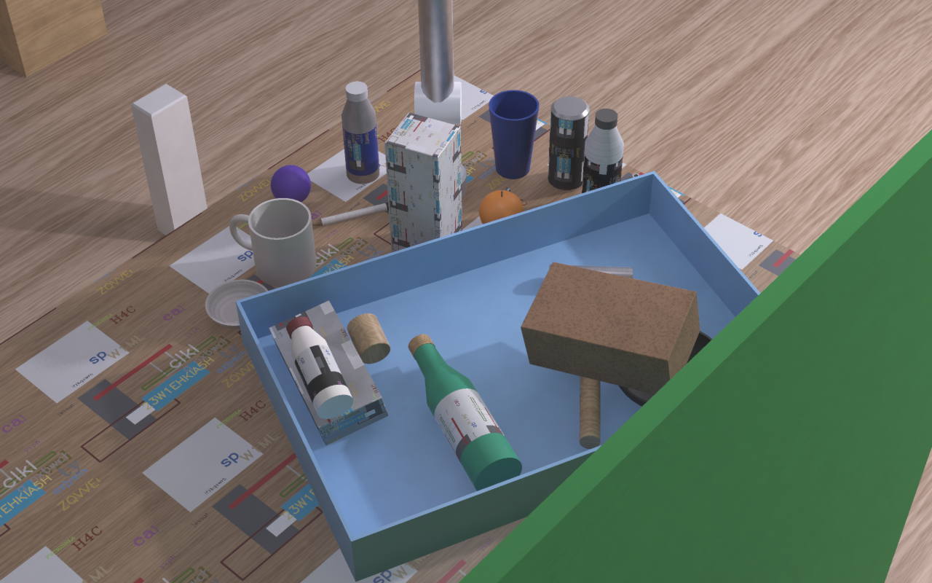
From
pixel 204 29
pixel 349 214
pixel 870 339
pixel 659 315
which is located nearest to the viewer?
pixel 870 339

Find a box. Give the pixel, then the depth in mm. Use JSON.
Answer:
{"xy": [423, 181], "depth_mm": 1794}

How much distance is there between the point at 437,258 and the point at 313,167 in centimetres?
30.9

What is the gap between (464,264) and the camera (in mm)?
1884

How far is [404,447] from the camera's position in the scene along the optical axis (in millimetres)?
1679

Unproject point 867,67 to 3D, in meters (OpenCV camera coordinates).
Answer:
(1.085, -0.605, 3.803)

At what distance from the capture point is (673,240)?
6.338 ft

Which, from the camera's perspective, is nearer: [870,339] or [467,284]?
[870,339]

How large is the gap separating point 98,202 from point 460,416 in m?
2.03

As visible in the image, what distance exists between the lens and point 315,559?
1.57m

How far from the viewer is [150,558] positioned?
1572mm

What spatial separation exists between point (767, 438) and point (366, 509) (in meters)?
0.51

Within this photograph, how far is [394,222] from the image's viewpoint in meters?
1.87

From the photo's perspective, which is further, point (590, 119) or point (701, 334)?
point (590, 119)

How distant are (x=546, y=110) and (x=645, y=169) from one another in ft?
1.11

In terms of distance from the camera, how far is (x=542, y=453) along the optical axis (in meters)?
1.67

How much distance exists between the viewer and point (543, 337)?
1.68 meters

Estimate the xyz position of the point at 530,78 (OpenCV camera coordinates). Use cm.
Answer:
(17.3, -57.2, 378.0)
